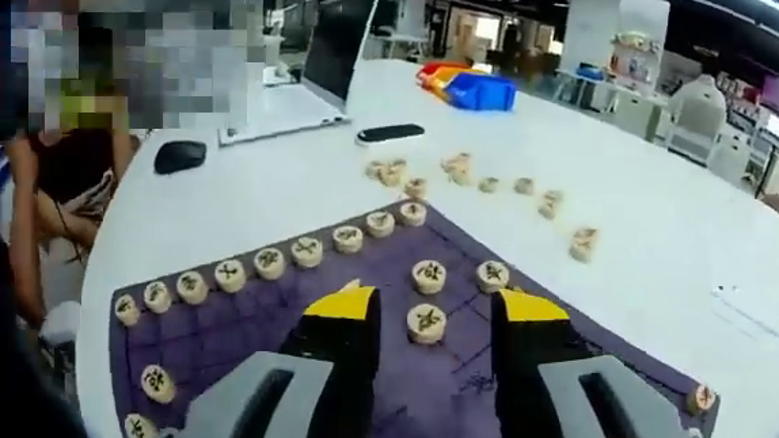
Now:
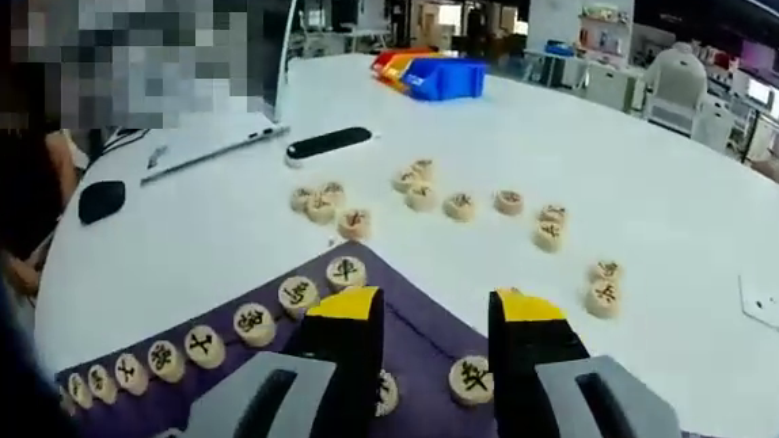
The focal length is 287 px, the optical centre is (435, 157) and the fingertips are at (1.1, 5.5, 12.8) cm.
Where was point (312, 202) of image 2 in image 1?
[384, 170]
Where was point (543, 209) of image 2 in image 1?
[548, 192]
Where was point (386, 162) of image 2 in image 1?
[435, 151]
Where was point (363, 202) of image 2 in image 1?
[420, 174]
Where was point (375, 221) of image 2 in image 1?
[429, 187]
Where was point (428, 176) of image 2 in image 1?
[467, 164]
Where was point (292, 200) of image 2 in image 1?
[367, 167]
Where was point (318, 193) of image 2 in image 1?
[387, 165]
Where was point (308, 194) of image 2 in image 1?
[380, 165]
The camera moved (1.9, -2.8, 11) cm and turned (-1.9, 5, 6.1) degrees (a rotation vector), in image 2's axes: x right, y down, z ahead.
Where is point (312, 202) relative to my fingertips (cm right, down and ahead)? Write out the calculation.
Match in image 1: (384, 170)
Lens distortion: too large to triangulate
Estimated depth ≈ 24.2 cm
Right of the camera ≈ -11.2 cm
Down from the camera ≈ 4.1 cm
From the fingertips = (right, down, depth) − fingertips = (-11.2, 4.1, 24.2) − (1.1, 5.5, 12.8) = (-12.3, -1.4, 11.4) cm
Is that point where the fingertips would close? no
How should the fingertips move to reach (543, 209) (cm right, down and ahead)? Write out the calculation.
Match in image 1: (548, 192)
Lens distortion: small
Without the rotation = (548, 192) rotated by (1.9, -5, -6.1) degrees = (522, 171)
Shift in y = 171 − 209 = -38 px
Pixels from centre = 171 − 157 = 14 px
Depth = (focal length × move down − pixels from centre × move ahead) ÷ shift = (287 × (-2.8) − 14 × 11) ÷ (-38) = (-803.6 − 154) ÷ (-38) = -957.6 ÷ (-38) = 25.2 cm
Right of the camera ≈ 10.2 cm
Down from the camera ≈ 4.8 cm
From the fingertips = (right, down, depth) − fingertips = (10.2, 4.8, 25.2) − (1.1, 5.5, 12.8) = (9.1, -0.7, 12.4) cm
Is that point where the fingertips would close? no
